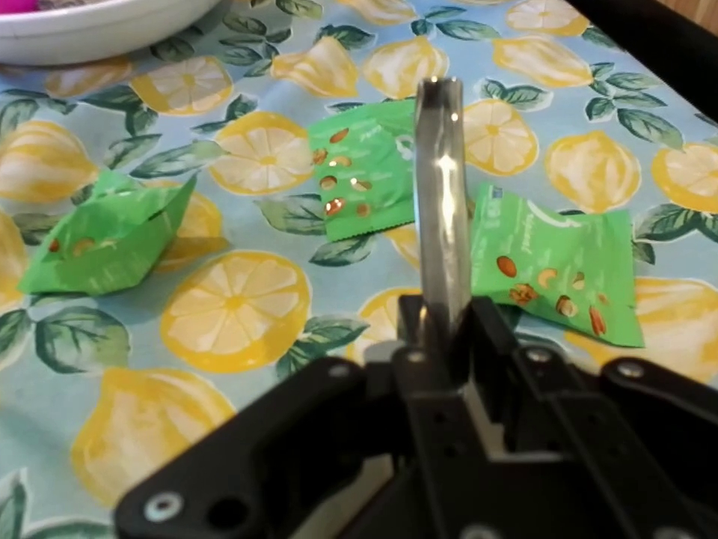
The shiny metal strip at 442,180 has a depth from the camera of 0.161 m.
Given pixel 46,314 and pixel 413,33, the farther one from the lens is pixel 413,33.
The photo places pixel 373,55 at a depth of 0.457 m.
Taking depth into account, the shiny metal strip at 442,180 and pixel 46,314 are 0.229 m apart.
The estimated depth of pixel 248,118 from the camera is 0.381 m.
Going straight from pixel 599,129 to pixel 248,118 covers 0.251 m.
